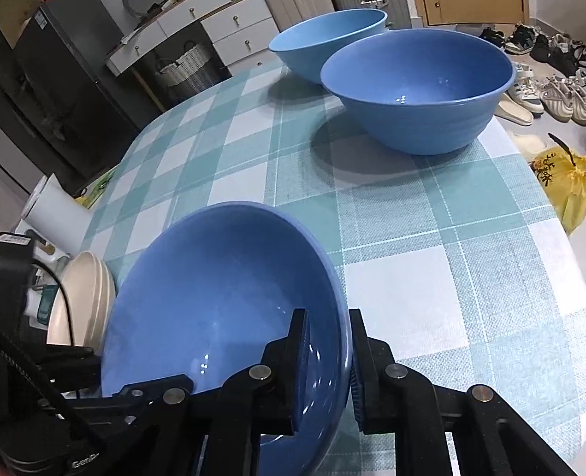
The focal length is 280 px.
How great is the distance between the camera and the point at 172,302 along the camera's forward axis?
188 mm

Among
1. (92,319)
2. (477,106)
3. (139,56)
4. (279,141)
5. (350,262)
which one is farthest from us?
(139,56)

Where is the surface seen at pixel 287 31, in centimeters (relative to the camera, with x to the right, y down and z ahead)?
(-1.8, -32.7, 36.0)

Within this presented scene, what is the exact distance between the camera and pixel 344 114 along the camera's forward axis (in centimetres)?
31.9

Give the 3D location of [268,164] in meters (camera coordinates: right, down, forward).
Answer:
(-0.029, -0.084, 0.319)

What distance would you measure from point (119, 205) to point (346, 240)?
0.435 meters

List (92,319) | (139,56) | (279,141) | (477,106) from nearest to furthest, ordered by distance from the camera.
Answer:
(477,106) < (92,319) < (279,141) < (139,56)

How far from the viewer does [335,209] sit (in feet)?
0.802

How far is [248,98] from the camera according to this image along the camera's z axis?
45.0 centimetres

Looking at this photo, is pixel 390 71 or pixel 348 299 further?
pixel 390 71

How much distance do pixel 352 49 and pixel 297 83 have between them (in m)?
0.194

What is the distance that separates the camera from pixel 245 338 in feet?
0.617

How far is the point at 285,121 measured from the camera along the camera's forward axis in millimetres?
360

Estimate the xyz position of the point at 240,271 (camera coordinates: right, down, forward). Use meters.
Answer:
(-0.035, 0.022, 0.186)

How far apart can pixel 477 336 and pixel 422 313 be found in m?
0.042

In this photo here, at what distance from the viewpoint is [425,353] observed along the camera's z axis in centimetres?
15.4

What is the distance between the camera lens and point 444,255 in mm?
183

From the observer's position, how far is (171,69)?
1291mm

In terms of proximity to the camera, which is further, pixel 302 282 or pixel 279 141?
pixel 279 141

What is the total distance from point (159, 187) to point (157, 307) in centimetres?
28.0

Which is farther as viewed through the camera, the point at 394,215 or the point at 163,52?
the point at 163,52

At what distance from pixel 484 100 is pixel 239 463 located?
0.715ft

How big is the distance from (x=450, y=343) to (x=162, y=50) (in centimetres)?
224.4
